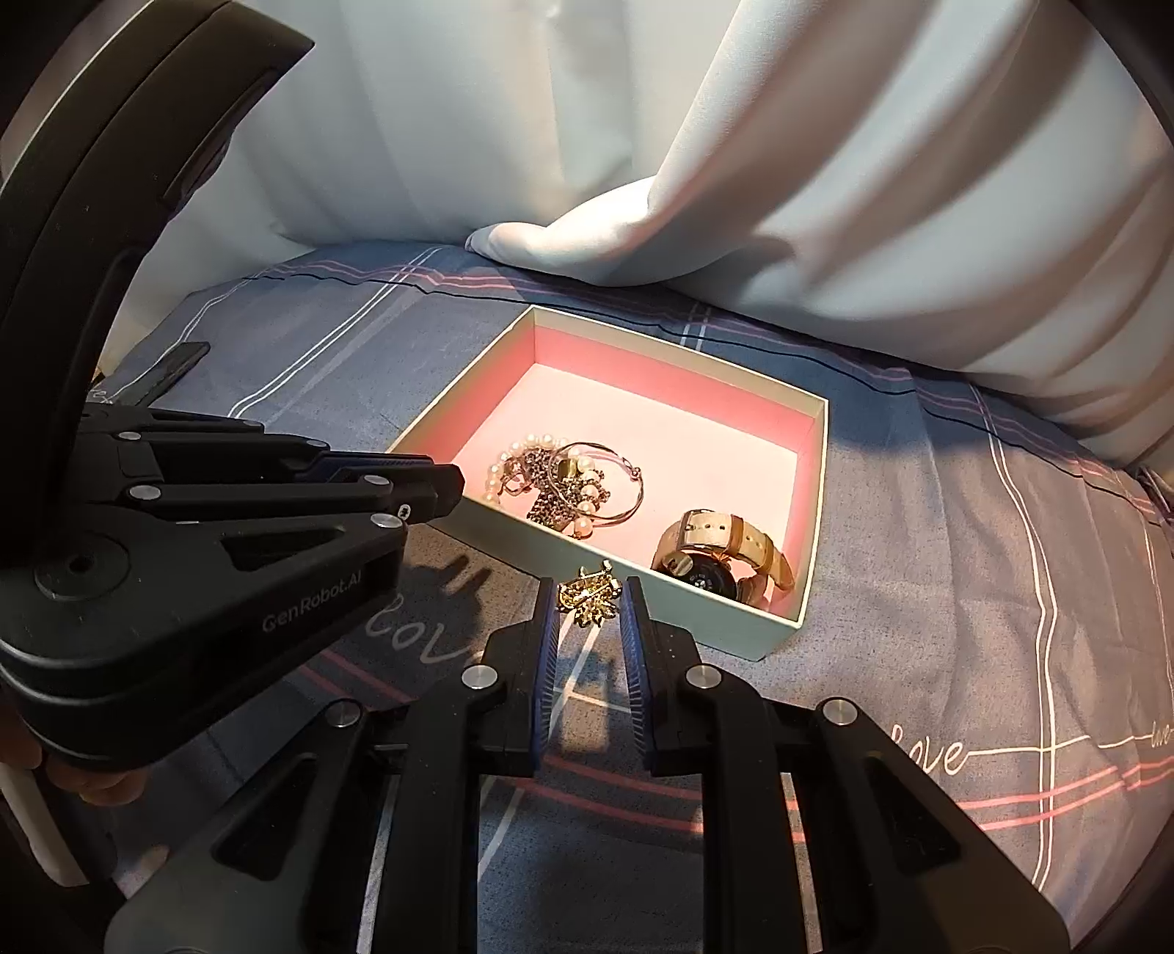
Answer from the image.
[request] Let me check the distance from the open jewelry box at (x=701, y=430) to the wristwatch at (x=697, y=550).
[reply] ~13.0 centimetres
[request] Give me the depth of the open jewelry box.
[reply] ~28.4 centimetres
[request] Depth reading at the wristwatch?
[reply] ~17.1 centimetres
